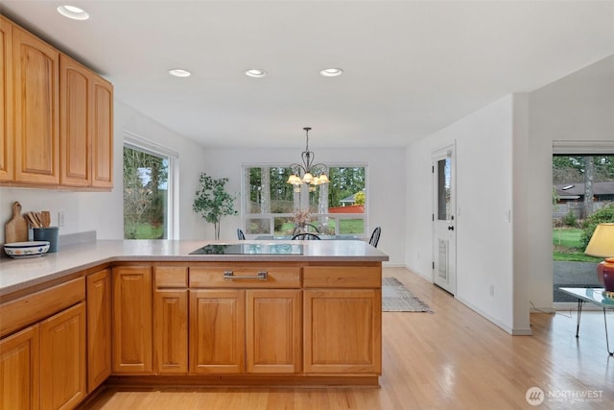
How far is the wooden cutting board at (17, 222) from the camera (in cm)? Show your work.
Edges: (16, 201), (16, 242)
Physical span ~ 26.7 cm
Span in the image = 242 - 201 = 41 px
Focal length ~ 370 px
Depth = focal length * physical span / span in the image = 370 * 26.7 / 41 = 241.0 cm
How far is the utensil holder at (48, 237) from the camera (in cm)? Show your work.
Edges: (32, 239), (58, 239)
Physical span ~ 17.6 cm
Span in the image = 58 - 32 = 26 px
Depth = focal length * physical span / span in the image = 370 * 17.6 / 26 = 250.5 cm
